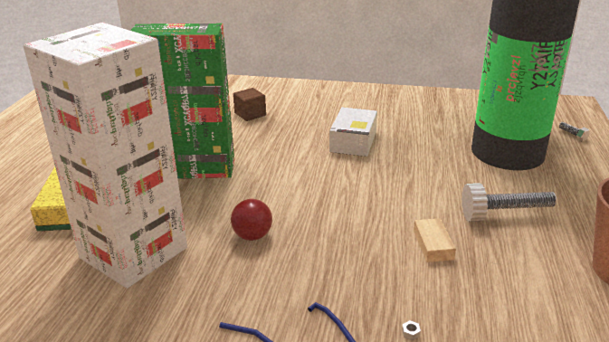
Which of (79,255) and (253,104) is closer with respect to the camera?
(79,255)

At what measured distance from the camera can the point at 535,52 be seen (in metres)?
0.595

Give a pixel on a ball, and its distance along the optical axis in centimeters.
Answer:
[252,219], 54.4 centimeters

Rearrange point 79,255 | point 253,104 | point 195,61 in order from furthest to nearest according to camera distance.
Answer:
point 253,104 → point 195,61 → point 79,255

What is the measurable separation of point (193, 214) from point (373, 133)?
0.252 meters

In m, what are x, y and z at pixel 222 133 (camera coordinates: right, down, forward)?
(-0.089, -0.041, 0.636)

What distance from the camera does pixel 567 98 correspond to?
839mm

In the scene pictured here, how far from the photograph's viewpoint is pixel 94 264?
0.535 m

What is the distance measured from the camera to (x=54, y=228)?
586 mm

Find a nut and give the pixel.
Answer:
[411,327]

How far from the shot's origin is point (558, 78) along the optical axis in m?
0.620

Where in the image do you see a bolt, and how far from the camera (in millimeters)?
(575, 131), 729 millimeters

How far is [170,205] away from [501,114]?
37.2cm

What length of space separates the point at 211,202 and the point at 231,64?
58.7 cm

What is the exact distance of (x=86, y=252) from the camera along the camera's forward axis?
535 mm

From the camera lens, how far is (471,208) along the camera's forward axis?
1.875 feet

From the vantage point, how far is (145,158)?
0.483m

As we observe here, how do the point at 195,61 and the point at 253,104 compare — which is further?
the point at 253,104

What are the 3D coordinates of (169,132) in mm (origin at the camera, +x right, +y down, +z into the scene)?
(-113, -32, 495)

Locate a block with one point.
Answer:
[434,240]

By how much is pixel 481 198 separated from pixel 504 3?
0.676 ft
